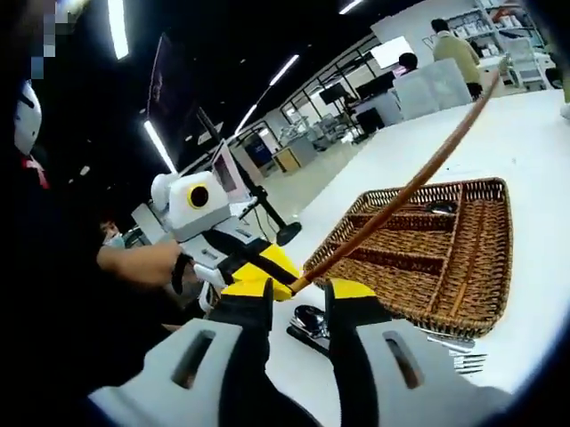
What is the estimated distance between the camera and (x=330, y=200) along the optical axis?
672mm

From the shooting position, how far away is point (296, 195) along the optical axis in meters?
3.545

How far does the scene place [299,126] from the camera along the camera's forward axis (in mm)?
5518

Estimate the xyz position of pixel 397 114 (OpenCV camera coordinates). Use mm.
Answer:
(2148, -1766, 3223)

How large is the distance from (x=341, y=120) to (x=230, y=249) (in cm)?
519.8

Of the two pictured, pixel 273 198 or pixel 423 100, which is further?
pixel 273 198

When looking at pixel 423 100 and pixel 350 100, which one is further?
pixel 350 100

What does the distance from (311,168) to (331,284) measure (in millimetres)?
4511

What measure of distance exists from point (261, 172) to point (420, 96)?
224.64 inches

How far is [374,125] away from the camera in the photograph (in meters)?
3.627

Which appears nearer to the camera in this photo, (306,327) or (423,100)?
(306,327)

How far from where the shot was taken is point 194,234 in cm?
18.9

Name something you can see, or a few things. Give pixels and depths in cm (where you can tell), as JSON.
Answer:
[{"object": "handle", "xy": [404, 196]}, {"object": "wicker tray", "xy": [506, 240]}, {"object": "spoon", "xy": [309, 322], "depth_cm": 26.0}]

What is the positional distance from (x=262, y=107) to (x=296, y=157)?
7.947 ft

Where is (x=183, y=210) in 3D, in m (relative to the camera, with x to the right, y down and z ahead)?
(-0.118, 0.012, 0.176)

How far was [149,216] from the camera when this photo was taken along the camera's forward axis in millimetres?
4483

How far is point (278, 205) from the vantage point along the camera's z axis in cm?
365.2

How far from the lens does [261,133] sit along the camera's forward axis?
6040 mm
